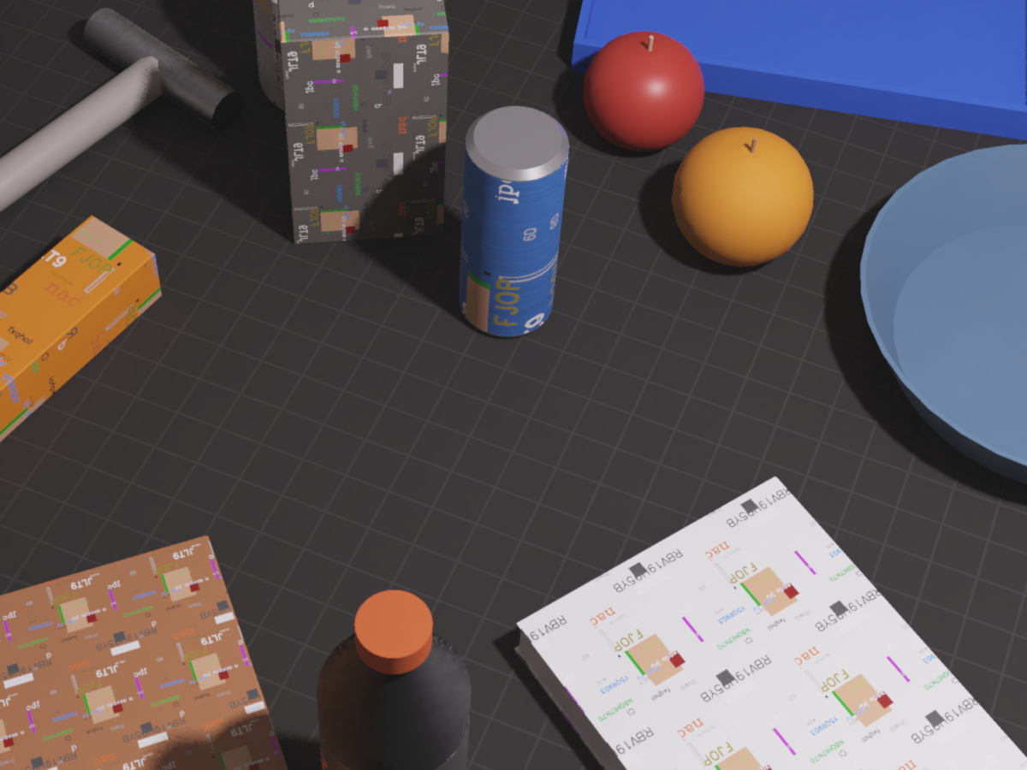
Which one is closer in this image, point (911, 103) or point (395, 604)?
point (395, 604)

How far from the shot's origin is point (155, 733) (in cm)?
85.4

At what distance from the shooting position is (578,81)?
3.814ft

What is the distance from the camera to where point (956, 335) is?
1048 millimetres

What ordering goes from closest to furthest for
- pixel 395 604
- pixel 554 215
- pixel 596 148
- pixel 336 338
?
pixel 395 604
pixel 554 215
pixel 336 338
pixel 596 148

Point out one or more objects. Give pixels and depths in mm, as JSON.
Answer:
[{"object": "box", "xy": [365, 116], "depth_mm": 995}, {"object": "hammer", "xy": [117, 102], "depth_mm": 1101}]

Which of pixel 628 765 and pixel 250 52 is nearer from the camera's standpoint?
pixel 628 765

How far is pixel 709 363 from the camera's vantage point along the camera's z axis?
103.3 cm

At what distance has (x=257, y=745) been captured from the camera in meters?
0.853

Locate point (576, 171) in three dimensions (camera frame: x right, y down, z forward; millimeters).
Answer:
(38, -128, 1116)

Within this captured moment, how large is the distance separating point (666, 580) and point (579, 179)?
296 millimetres

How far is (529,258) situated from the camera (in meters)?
0.981

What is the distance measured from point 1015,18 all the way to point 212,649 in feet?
2.240

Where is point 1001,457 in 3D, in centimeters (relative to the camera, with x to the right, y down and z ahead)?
(25.0, 3.7, 95.2)

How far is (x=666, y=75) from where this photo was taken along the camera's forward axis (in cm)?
107.9

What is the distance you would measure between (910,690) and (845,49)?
47.1 cm

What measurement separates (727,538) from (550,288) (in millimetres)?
179

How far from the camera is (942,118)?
114.8 centimetres
